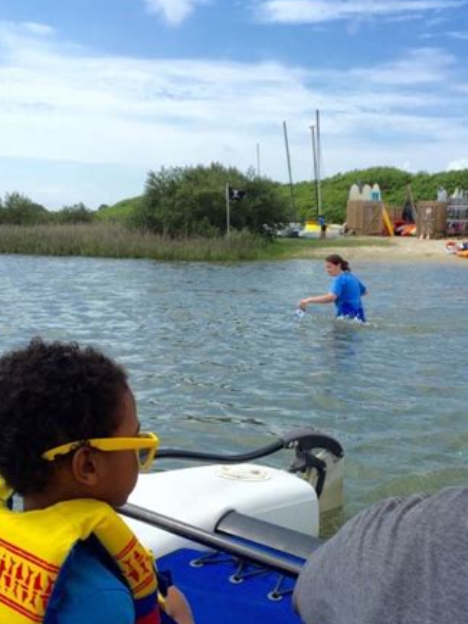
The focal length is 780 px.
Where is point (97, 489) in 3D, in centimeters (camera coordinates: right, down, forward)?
(-23, 30, 132)

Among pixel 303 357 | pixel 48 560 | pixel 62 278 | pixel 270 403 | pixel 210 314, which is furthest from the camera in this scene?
pixel 62 278

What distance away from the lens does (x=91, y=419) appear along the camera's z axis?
1301 mm

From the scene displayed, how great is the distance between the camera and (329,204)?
178ft

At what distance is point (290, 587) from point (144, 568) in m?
1.21

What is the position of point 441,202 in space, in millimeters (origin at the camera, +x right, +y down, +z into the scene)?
(10803, -5735, 40538)

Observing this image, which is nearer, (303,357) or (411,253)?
(303,357)

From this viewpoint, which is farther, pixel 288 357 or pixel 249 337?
pixel 249 337

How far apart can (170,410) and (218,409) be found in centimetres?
47

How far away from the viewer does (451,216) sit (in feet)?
134

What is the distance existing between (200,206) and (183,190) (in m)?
1.26

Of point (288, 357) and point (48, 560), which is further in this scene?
point (288, 357)

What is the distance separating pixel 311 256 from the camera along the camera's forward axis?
104ft

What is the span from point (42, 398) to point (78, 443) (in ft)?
0.31

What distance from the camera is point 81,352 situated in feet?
4.49

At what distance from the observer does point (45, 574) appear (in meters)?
1.17

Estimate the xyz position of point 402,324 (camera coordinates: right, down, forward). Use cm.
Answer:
(291, 21, 1335)

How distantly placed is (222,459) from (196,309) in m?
12.9

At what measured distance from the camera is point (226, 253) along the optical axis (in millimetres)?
29639

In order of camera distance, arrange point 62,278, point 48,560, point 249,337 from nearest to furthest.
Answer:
point 48,560 < point 249,337 < point 62,278

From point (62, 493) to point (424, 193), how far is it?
5474 cm

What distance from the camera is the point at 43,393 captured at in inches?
50.4

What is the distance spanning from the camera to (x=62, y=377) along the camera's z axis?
1302mm
